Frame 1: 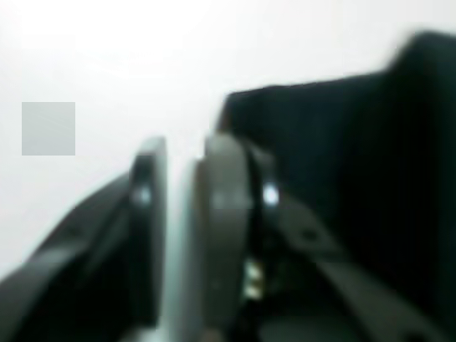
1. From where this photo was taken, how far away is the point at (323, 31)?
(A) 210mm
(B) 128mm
B
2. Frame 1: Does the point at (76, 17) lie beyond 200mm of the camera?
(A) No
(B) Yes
A
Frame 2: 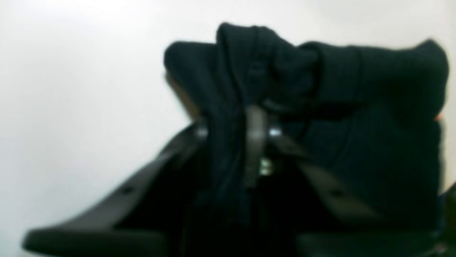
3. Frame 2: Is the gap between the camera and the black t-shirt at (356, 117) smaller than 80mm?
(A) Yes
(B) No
B
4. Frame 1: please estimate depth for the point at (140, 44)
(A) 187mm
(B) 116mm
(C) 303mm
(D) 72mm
B
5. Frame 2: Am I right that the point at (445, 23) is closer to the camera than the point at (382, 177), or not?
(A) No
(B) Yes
A
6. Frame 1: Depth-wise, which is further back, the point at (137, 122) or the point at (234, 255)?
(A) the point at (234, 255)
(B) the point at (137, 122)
B
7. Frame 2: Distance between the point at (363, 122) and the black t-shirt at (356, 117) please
7mm
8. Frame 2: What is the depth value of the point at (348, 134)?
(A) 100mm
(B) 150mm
B
